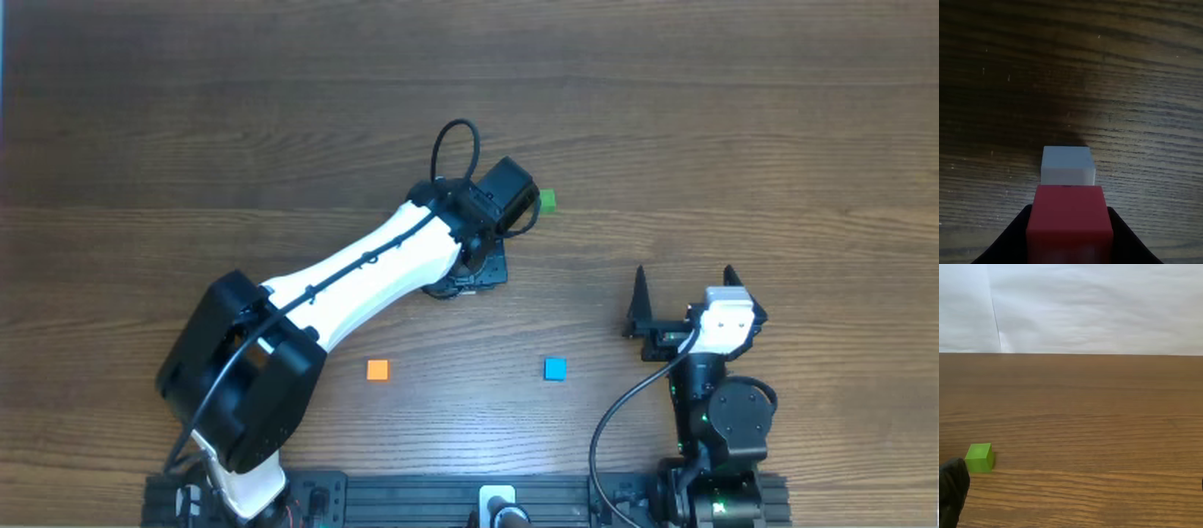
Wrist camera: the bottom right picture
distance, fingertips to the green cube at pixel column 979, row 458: 24 centimeters
